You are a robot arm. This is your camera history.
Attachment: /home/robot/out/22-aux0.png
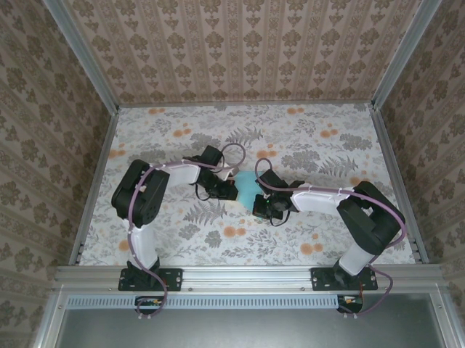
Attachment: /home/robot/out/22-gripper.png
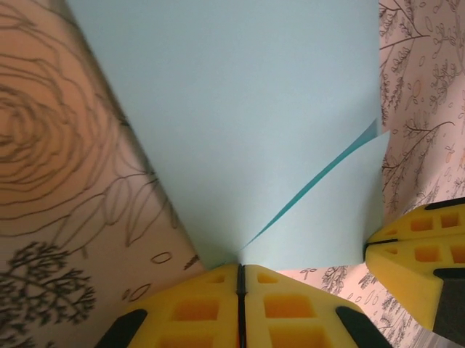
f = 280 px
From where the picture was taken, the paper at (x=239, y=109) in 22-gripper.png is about 3.1 inches away.
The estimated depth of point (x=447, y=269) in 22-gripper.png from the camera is 4.5 inches.
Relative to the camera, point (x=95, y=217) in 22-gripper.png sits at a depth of 2.5 inches.
